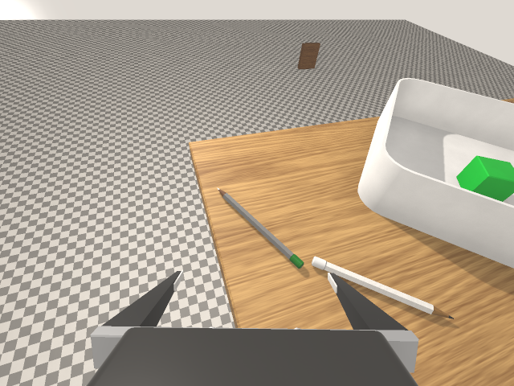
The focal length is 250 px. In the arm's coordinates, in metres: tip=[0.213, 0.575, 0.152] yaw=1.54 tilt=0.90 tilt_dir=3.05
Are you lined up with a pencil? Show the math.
Pencil: pixel (263, 230)
Spot straight below the gripper: (249, 307)
Error right in the picture ≈ 0.013 m
Error up in the picture ≈ 0.075 m
Picture right, in the arm's axes = (cos(yaw), sin(yaw)) = (cos(1.54), sin(1.54)) = (0.031, 1.000)
Picture up, in the arm's axes = (-sin(yaw), cos(yaw)) = (-1.000, 0.031)
Move = error right × picture right + error up × picture up = 0.013 × (0.031, 1.000) + 0.075 × (-1.000, 0.031) = (-0.075, 0.015) m
Goal = tip + move = (0.213, 0.575) + (-0.075, 0.015) = (0.138, 0.590) m
Length of the move = √((-0.075)² + 0.015²) = 0.076 m
Lined up (within 0.02 m)? 0.076 ≥ 0.02, so no
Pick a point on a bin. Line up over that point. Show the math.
Bin: pixel (440, 151)
Spot straight below the gripper: (249, 307)
Error right in the picture ≈ 0.295 m
Error up in the picture ≈ 0.243 m
Picture right, in the arm's axes = (cos(yaw), sin(yaw)) = (cos(1.54), sin(1.54)) = (0.031, 1.000)
Picture up, in the arm's axes = (-sin(yaw), cos(yaw)) = (-1.000, 0.031)
Move = error right × picture right + error up × picture up = 0.295 × (0.031, 1.000) + 0.243 × (-1.000, 0.031) = (-0.234, 0.303) m
Goal = tip + move = (0.213, 0.575) + (-0.234, 0.303) = (-0.021, 0.878) m
Length of the move = √((-0.234)² + 0.303²) = 0.383 m
Already lined up (within 0.02 m)? 0.383 ≥ 0.02, so no
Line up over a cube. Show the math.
Cube: pixel (488, 178)
Spot straight below the gripper: (249, 307)
Error right in the picture ≈ 0.280 m
Error up in the picture ≈ 0.144 m
Picture right, in the arm's axes = (cos(yaw), sin(yaw)) = (cos(1.54), sin(1.54)) = (0.031, 1.000)
Picture up, in the arm's axes = (-sin(yaw), cos(yaw)) = (-1.000, 0.031)
Move = error right × picture right + error up × picture up = 0.280 × (0.031, 1.000) + 0.144 × (-1.000, 0.031) = (-0.135, 0.284) m
Goal = tip + move = (0.213, 0.575) + (-0.135, 0.284) = (0.078, 0.859) m
Length of the move = √((-0.135)² + 0.284²) = 0.314 m
Already lined up (within 0.02 m)? 0.314 ≥ 0.02, so no
